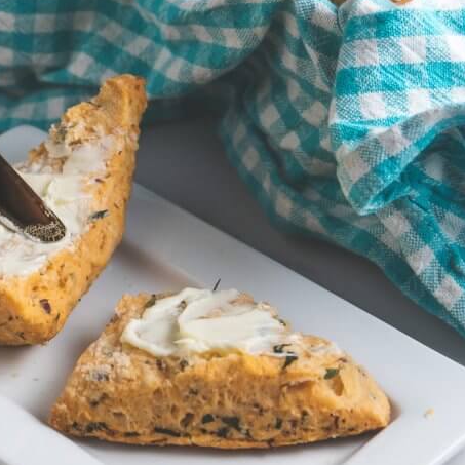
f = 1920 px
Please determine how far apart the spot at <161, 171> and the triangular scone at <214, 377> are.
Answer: about 11.9 cm
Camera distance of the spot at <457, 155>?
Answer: about 58.2 cm
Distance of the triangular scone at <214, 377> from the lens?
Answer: about 53.9 cm
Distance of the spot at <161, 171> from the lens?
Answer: about 64.6 cm
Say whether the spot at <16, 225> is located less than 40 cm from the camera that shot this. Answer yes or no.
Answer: no
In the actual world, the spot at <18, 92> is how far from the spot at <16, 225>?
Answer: about 11.3 cm
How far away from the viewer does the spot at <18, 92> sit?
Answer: about 68.2 cm
